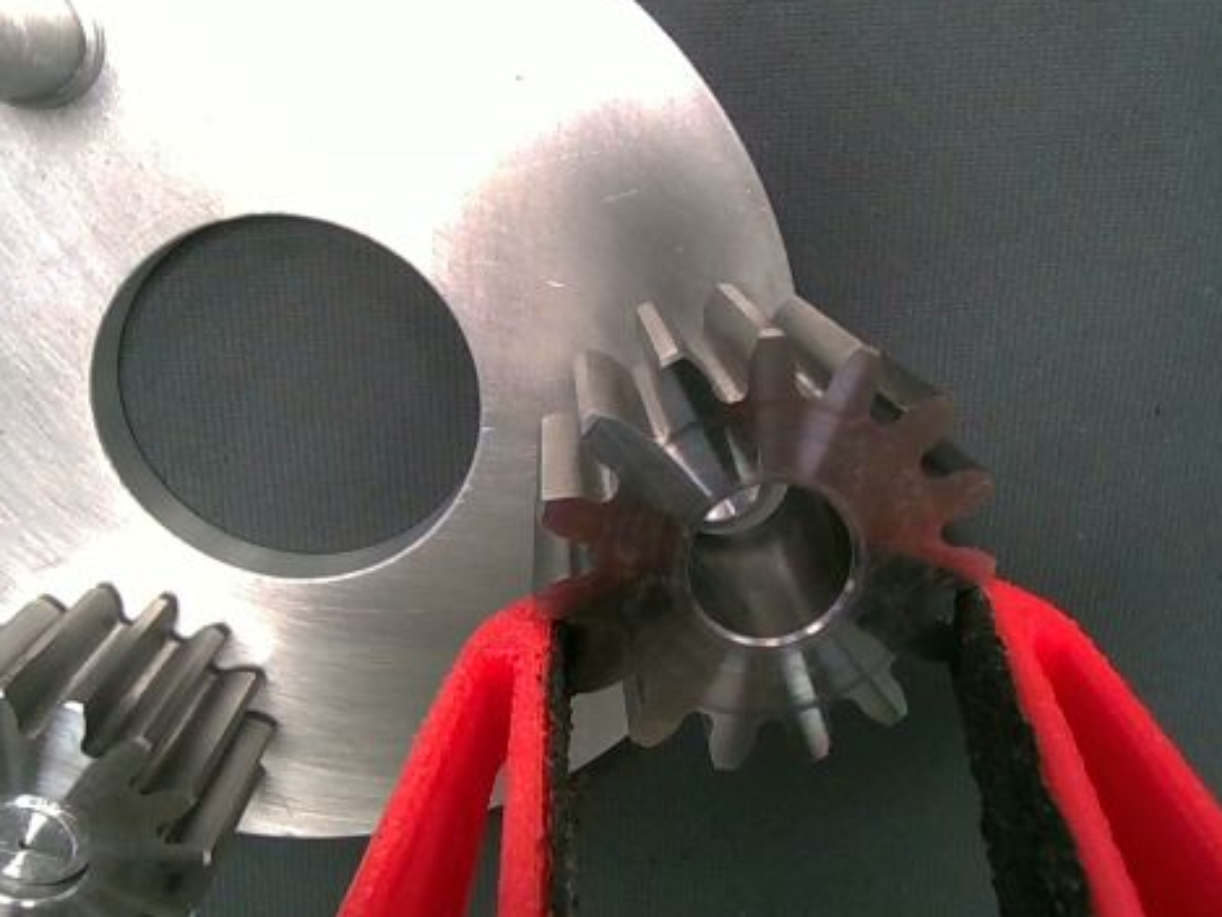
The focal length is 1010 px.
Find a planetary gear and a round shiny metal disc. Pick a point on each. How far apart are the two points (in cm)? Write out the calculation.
Planetary gear: pixel (751, 488), depth ≈ 8.6 cm
Round shiny metal disc: pixel (358, 48), depth ≈ 11.6 cm
Offset in the image plane ≈ 6.4 cm
Depth offset = 11.6 - 8.6 = 3.0 cm
Distance = √(offset in the image plane² + depth offset²) = √(6.4² + 3.0²) = 7.1 cm
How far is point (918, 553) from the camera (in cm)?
8.8
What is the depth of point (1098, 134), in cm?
13.4
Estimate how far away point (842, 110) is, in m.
0.130
